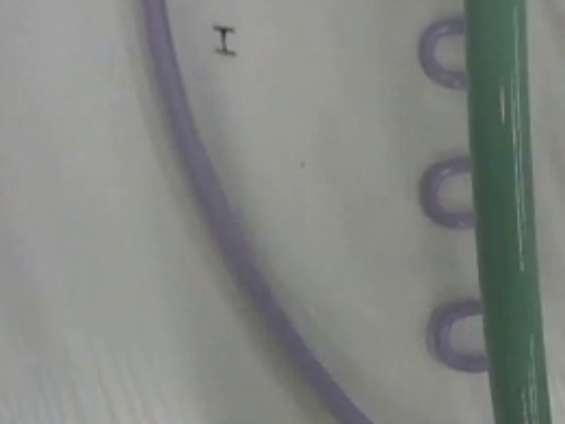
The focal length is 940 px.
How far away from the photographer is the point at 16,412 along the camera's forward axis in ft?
0.980

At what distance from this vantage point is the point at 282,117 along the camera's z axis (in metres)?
0.315

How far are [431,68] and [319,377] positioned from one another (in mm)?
109

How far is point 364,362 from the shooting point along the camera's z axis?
0.303 metres

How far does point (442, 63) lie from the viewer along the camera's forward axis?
320 millimetres

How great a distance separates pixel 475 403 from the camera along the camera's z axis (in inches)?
11.84

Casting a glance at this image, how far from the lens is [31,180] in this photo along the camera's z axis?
12.20 inches

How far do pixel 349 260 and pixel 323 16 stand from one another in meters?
0.080

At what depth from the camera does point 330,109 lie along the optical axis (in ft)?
1.036

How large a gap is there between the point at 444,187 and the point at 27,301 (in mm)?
131

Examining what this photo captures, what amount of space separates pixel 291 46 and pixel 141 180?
0.063 meters

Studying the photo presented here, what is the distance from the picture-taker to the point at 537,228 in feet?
1.019

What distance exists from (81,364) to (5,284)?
0.031 metres

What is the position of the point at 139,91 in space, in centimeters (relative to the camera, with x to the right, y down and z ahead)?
(-4.1, -3.6, 31.5)

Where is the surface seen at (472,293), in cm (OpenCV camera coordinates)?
(6.2, 2.6, 30.6)

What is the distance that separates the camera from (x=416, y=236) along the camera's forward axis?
0.309 m

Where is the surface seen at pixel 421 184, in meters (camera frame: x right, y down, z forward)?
(0.046, -0.009, 0.312)

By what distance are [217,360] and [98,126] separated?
0.079 m
